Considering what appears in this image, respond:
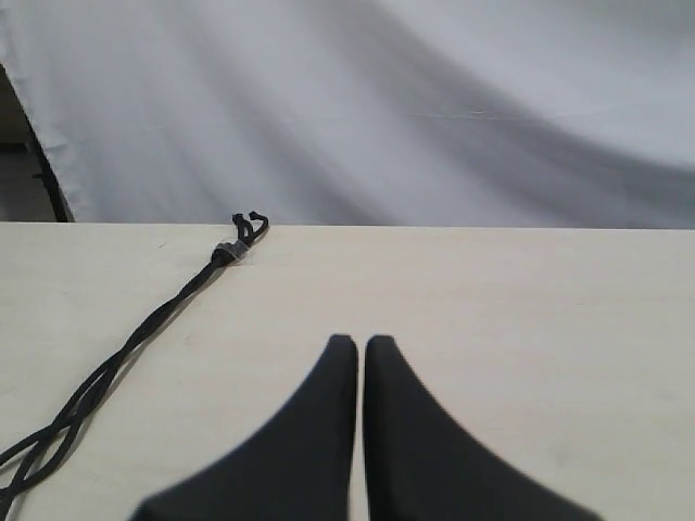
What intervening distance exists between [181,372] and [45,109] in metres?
0.97

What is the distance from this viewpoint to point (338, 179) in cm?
103.2

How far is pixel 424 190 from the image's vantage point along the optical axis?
3.295ft

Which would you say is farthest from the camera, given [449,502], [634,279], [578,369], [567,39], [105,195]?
[105,195]

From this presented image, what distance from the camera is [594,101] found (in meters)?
0.88

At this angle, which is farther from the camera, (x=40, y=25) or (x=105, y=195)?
(x=105, y=195)

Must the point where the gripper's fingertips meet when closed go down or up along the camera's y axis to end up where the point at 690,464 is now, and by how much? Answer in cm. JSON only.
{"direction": "down", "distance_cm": 11.1}

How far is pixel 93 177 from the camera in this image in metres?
1.22

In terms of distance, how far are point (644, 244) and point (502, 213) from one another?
0.37 m

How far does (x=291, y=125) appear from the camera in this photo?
1014 mm

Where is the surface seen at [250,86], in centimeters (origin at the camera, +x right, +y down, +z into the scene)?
(-18.0, -28.6, 100.5)

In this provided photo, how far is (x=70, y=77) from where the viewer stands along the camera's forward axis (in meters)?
1.12

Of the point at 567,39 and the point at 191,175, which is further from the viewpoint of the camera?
the point at 191,175

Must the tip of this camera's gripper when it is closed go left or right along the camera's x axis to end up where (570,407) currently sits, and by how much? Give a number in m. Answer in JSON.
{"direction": "right", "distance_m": 0.164}

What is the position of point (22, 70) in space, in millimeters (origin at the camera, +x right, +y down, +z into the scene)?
(-695, -363, 1159)

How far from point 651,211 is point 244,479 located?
3.308 ft

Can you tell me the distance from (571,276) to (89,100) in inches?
39.89

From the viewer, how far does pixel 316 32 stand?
94.5cm

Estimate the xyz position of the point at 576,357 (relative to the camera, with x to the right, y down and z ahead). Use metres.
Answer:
(0.192, 0.099, 0.451)

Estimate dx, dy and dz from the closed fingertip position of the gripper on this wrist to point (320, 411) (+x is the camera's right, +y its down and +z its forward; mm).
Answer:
(-5, -7, -37)

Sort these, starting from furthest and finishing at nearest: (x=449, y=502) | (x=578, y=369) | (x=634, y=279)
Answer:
(x=634, y=279), (x=578, y=369), (x=449, y=502)

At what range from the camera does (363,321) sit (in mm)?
521

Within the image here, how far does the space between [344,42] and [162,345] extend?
2.106 ft

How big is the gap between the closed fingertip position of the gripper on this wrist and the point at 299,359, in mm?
364

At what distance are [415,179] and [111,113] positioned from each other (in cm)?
65.0

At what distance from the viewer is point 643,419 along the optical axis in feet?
1.26

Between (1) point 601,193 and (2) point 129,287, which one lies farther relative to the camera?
(1) point 601,193
